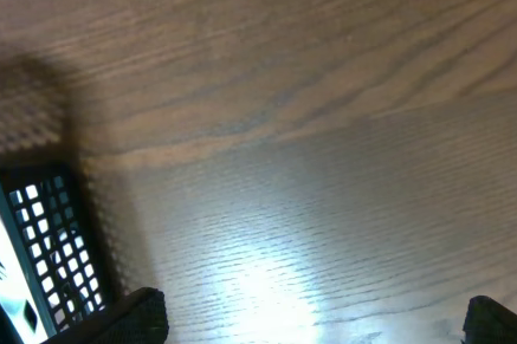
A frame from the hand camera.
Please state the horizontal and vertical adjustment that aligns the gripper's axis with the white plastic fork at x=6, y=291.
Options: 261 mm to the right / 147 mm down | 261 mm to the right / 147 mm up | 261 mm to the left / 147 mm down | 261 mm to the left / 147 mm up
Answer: 261 mm to the left / 147 mm down
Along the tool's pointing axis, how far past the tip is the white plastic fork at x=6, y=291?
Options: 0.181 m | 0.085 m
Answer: 0.181 m
